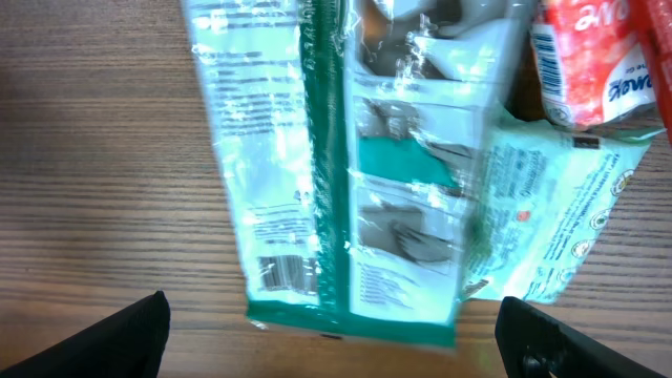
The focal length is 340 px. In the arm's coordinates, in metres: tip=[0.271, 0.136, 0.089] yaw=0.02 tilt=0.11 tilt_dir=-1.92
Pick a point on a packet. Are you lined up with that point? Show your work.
Packet: pixel (591, 64)
Where the gripper would land: (340, 177)
Gap right in the image ≈ 0.094 m
Gap up in the image ≈ 0.054 m
Image right, in the arm's axes = (cos(yaw), sin(yaw)) = (cos(0.02), sin(0.02)) = (1.000, 0.020)
Image up, in the arm's axes = (-sin(yaw), cos(yaw)) = (-0.020, 1.000)
Move = gap right × image right + gap up × image up = 0.094 × (1.000, 0.020) + 0.054 × (-0.020, 1.000) = (0.093, 0.056) m
Goal = tip + move = (0.271, 0.136) + (0.093, 0.056) = (0.364, 0.192) m
Length of the move = √(0.093² + 0.056²) = 0.109 m
Lined up (within 0.02 m)? 0.109 ≥ 0.02, so no
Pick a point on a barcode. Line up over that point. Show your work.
Barcode: pixel (542, 40)
Where the gripper would land: (340, 177)
Gap right in the image ≈ 0.076 m
Gap up in the image ≈ 0.061 m
Image right, in the arm's axes = (cos(yaw), sin(yaw)) = (cos(0.02), sin(0.02)) = (1.000, 0.020)
Image up, in the arm's axes = (-sin(yaw), cos(yaw)) = (-0.020, 1.000)
Move = gap right × image right + gap up × image up = 0.076 × (1.000, 0.020) + 0.061 × (-0.020, 1.000) = (0.075, 0.063) m
Goal = tip + move = (0.271, 0.136) + (0.075, 0.063) = (0.346, 0.199) m
Length of the move = √(0.075² + 0.063²) = 0.098 m
Lined up to begin with (within 0.02 m)? 0.098 ≥ 0.02, so no
